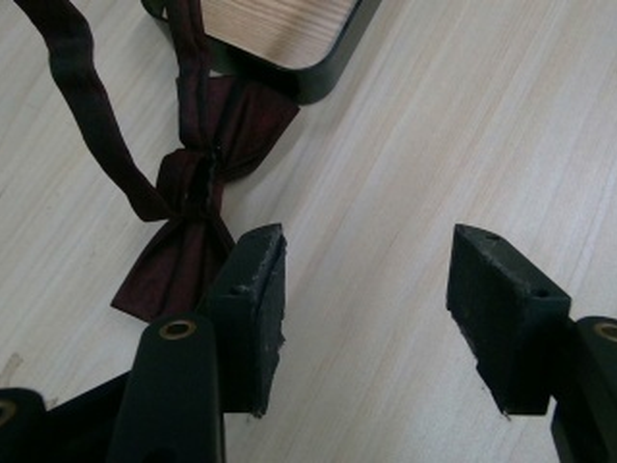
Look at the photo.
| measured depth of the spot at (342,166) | 8in |
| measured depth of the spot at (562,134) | 8in |
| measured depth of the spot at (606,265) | 7in |
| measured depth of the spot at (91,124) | 5in |
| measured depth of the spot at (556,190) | 8in |
